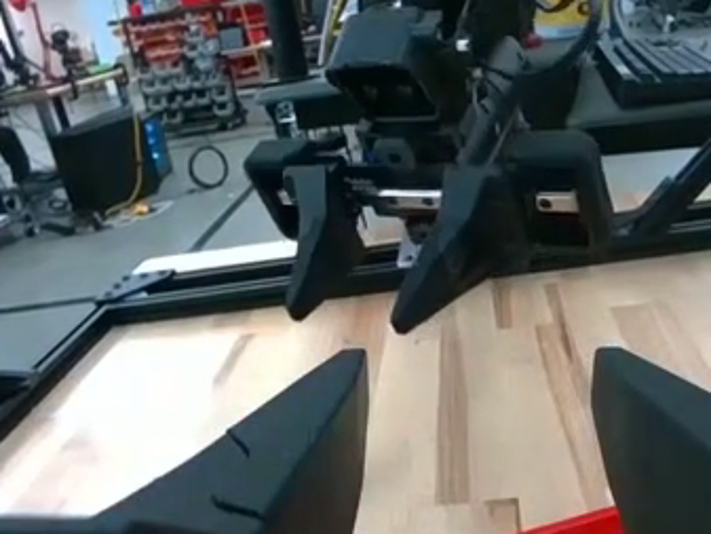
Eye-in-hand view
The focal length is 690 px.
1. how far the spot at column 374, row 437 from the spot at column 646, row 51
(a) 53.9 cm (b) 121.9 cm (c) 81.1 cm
c
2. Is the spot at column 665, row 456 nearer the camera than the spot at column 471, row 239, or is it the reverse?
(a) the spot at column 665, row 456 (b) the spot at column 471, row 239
a
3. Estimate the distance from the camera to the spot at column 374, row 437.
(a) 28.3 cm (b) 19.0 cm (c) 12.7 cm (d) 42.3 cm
d
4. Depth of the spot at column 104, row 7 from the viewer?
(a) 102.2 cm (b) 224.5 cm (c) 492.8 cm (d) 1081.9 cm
c
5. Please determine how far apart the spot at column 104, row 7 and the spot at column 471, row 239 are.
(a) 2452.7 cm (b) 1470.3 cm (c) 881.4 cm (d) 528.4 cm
d
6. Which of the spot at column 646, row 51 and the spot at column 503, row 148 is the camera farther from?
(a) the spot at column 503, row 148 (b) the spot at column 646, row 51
b
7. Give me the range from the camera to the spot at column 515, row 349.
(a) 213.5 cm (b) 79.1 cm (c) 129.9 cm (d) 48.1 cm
d
